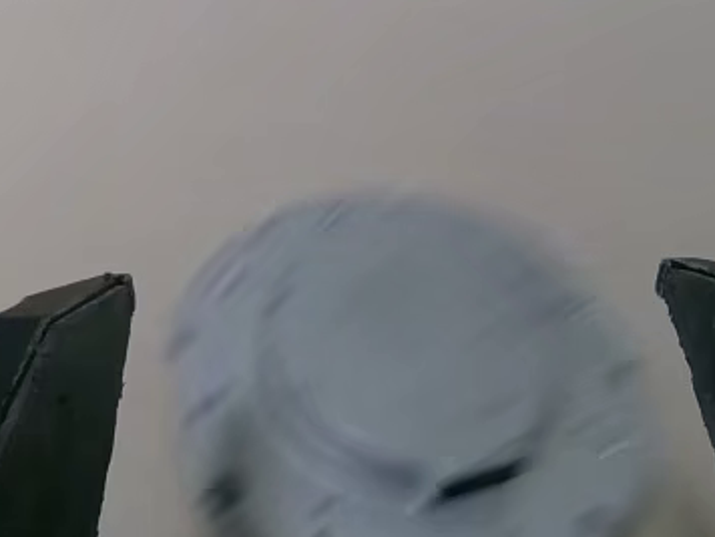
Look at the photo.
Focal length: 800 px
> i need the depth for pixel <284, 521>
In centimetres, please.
approx. 12.3 centimetres
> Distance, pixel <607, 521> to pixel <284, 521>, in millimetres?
approx. 50 millimetres
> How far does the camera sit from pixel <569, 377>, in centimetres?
approx. 14.2 centimetres
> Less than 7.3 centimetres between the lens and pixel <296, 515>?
no
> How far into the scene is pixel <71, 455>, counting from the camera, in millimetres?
approx. 77 millimetres
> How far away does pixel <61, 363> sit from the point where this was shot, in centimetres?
approx. 7.6 centimetres
